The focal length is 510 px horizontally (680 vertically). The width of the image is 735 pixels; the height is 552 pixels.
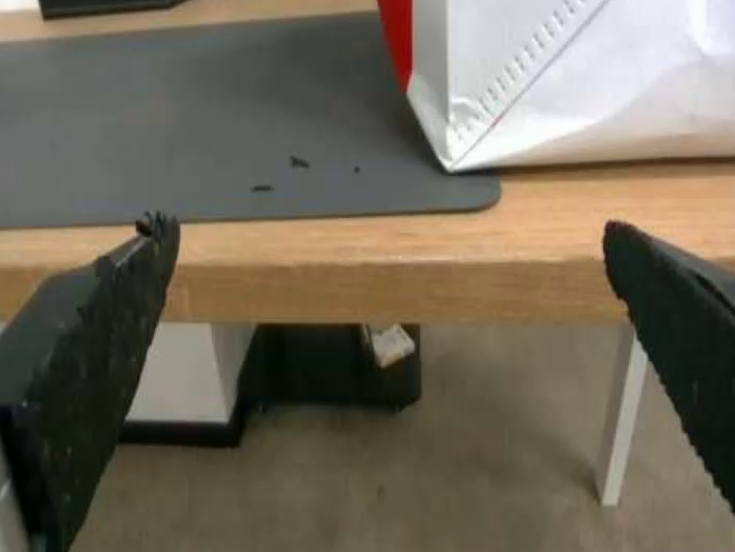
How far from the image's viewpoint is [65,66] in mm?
499

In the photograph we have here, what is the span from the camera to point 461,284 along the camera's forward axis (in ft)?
0.685

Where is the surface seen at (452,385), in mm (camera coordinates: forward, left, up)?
(1341, -218, -209)

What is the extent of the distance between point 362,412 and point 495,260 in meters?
1.118

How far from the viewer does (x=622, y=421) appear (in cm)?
104.1

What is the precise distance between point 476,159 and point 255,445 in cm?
110.4

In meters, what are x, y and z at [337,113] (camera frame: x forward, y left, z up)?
(0.333, 0.020, 0.081)

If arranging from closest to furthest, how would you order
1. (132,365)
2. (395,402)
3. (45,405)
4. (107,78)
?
(45,405) → (132,365) → (107,78) → (395,402)

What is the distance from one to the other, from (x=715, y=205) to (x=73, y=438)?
0.787ft

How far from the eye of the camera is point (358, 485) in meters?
1.152

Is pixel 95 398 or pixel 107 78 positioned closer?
pixel 95 398

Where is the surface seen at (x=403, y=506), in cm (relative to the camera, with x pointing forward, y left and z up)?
(111.1, -7.6, -36.5)

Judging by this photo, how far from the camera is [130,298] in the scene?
0.105 m

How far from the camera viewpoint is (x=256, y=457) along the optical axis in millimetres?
1213

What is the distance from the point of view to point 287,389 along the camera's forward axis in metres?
1.304

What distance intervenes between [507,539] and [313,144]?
934mm

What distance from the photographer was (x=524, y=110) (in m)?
0.231

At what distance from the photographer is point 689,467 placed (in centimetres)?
116.4

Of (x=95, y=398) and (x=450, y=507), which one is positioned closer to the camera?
(x=95, y=398)

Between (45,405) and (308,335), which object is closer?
(45,405)

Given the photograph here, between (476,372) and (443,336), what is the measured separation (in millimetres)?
130

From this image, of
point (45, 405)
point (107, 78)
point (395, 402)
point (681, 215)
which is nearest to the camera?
point (45, 405)

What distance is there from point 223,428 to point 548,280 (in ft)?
3.740
